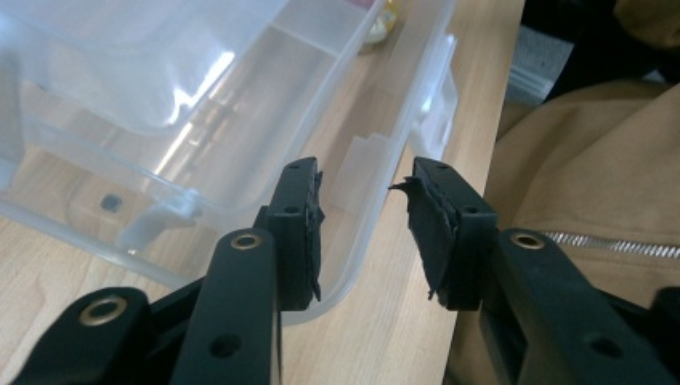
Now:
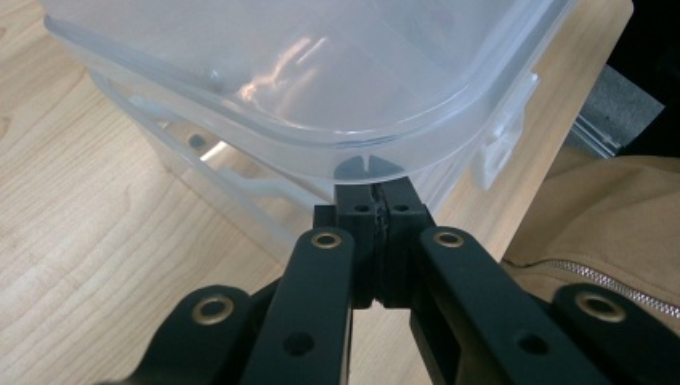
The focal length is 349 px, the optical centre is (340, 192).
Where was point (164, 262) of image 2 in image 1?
hidden
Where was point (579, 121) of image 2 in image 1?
[518, 73]
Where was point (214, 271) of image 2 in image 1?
hidden
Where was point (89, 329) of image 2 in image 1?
out of view
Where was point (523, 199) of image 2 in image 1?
[480, 166]
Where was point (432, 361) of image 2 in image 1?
on the gripper
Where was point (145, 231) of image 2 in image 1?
hidden
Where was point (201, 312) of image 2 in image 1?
on the gripper
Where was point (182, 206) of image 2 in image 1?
[109, 280]
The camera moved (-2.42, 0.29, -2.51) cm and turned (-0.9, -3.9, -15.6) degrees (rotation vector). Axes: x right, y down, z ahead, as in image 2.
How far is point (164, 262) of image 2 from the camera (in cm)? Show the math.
In image 1: hidden, so can't triangulate
Depth ≈ 23.6 cm
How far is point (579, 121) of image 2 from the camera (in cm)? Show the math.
In image 1: (518, 73)
Lens distortion: small
With the camera's turn undone = (518, 73) rotated by (0.9, 3.9, 15.6) degrees = (578, 120)
Disparity in x = 578 - 579 = -1 px, too small to triangulate
Depth ≈ 125.5 cm
